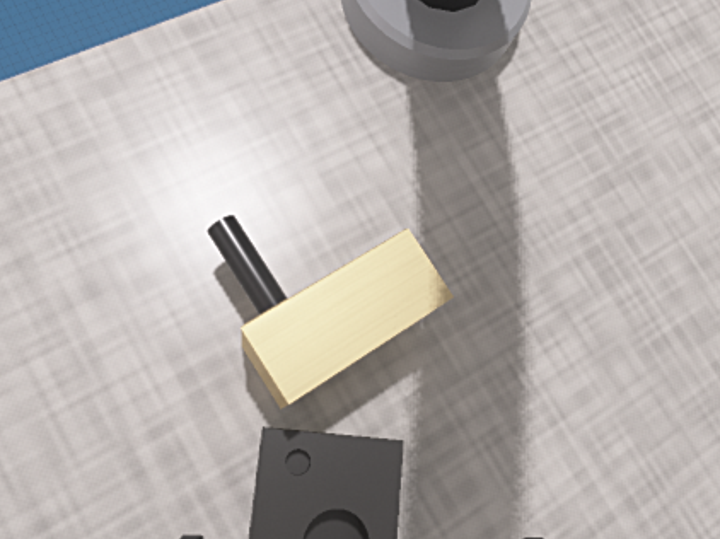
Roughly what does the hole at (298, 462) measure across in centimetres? 1
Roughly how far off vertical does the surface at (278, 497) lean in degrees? 90
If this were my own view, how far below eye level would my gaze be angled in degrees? 71
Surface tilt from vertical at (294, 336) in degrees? 90
